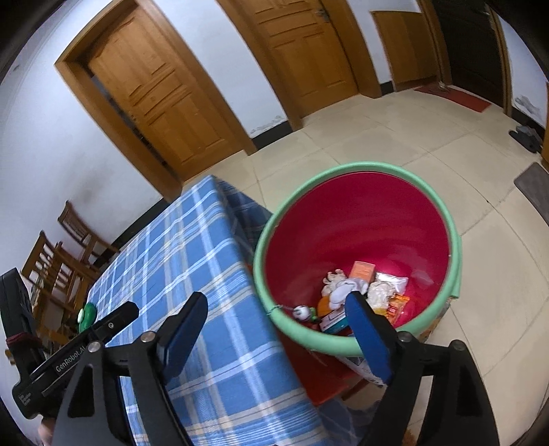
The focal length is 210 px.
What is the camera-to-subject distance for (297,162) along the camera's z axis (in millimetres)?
1339

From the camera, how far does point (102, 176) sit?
4.689ft

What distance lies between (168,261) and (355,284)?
1.067 feet

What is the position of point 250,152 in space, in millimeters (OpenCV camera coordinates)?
(-217, -749, 1713)

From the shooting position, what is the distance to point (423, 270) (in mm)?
279

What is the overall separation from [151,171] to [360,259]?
1.887 meters

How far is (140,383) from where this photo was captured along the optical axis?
45mm

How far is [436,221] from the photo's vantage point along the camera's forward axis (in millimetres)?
197

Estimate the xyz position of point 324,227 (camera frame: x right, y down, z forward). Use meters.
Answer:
(0.081, -0.018, 0.345)

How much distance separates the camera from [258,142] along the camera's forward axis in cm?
166.2

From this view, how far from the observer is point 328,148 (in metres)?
1.288

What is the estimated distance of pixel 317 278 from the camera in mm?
404

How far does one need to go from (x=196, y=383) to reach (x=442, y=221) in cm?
31.9

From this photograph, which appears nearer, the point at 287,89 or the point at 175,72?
the point at 175,72

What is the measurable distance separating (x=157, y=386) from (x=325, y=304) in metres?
0.365

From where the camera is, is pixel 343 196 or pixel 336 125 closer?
pixel 343 196

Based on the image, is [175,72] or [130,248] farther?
[175,72]
